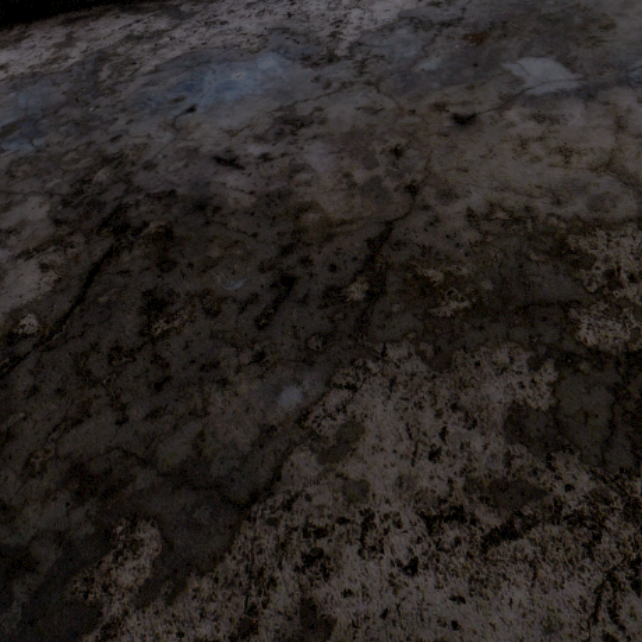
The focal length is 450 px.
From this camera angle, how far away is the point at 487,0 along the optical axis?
284cm

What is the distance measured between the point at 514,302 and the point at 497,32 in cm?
204

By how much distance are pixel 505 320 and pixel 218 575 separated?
3.80ft

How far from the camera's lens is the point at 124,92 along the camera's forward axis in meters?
2.82

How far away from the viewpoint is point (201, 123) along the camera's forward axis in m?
2.49

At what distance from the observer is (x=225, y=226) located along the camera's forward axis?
199 cm

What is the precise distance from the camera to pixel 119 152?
2444 mm

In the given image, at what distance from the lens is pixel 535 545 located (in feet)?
3.69

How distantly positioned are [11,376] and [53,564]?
0.72 metres

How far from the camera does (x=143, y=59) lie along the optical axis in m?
3.05

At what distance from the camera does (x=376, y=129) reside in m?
2.22

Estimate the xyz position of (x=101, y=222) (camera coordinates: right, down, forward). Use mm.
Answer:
(-1003, -461, 2133)

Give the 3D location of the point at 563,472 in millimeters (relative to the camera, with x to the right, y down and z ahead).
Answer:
(674, 417, 1203)

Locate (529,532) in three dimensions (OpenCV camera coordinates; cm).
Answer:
(55, 55, 114)

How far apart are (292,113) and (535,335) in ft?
5.77

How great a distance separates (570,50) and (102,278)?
8.89 ft

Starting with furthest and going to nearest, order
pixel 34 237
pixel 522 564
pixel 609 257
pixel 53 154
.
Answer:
pixel 53 154, pixel 34 237, pixel 609 257, pixel 522 564

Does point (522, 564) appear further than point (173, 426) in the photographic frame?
No

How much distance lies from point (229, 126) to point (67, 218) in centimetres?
93

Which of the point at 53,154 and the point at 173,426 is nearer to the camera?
the point at 173,426

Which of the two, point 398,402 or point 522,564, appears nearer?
point 522,564

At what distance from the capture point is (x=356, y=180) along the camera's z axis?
2.02 metres

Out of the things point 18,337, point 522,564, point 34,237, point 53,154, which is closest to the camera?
point 522,564
